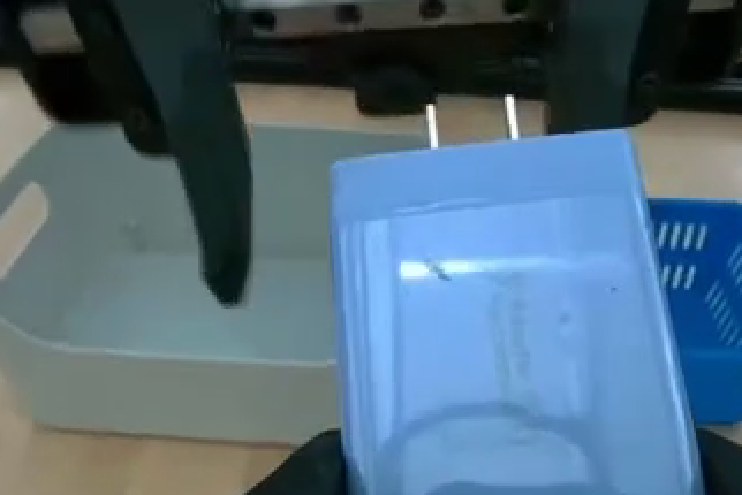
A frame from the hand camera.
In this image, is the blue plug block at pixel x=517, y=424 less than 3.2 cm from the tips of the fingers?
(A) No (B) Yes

B

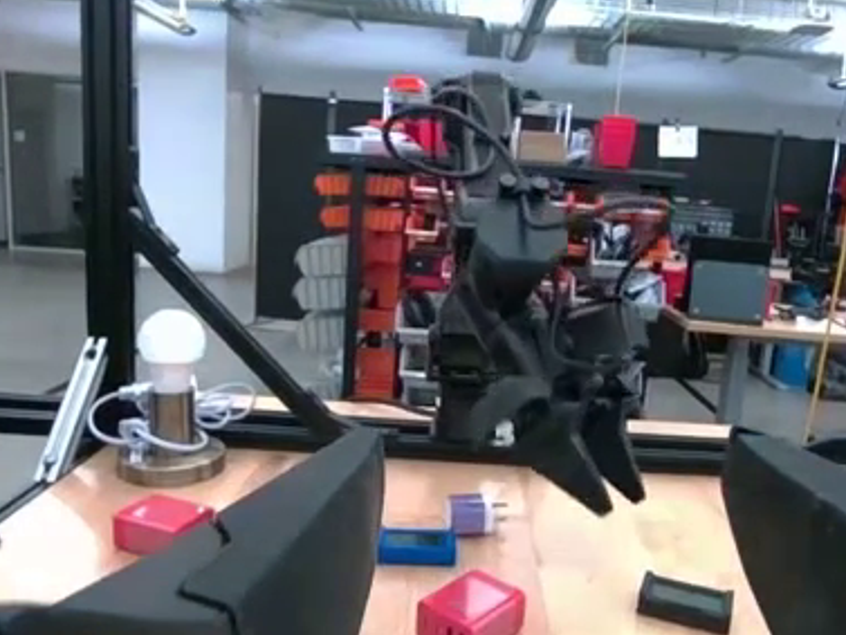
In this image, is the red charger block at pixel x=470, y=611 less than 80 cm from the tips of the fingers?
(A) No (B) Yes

B

